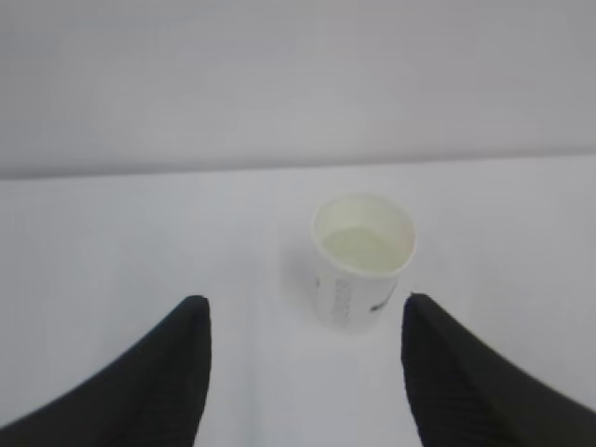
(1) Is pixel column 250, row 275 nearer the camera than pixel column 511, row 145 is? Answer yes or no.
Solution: yes
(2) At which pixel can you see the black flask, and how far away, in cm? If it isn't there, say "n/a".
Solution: n/a
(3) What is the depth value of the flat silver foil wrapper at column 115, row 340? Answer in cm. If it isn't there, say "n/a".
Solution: n/a
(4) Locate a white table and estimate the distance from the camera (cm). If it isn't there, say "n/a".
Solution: column 141, row 234, 47.0 centimeters
